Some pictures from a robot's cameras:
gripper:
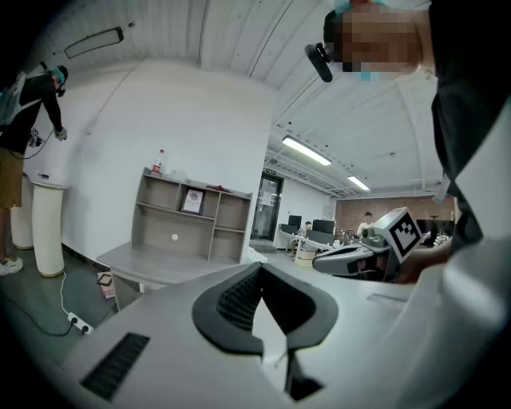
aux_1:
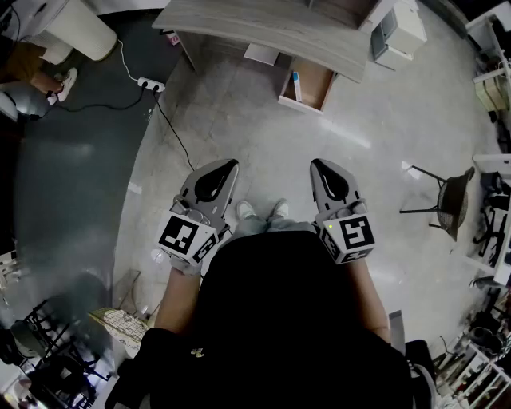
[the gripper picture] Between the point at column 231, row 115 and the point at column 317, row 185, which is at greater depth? the point at column 317, row 185
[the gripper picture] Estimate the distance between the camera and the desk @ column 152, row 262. around 1.9 ft
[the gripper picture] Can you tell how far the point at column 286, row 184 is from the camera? around 13.1 ft
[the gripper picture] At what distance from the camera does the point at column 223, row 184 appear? around 3.4 ft
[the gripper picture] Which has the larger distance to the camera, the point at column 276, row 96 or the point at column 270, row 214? the point at column 270, row 214
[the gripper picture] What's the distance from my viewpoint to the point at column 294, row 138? around 5.9 ft
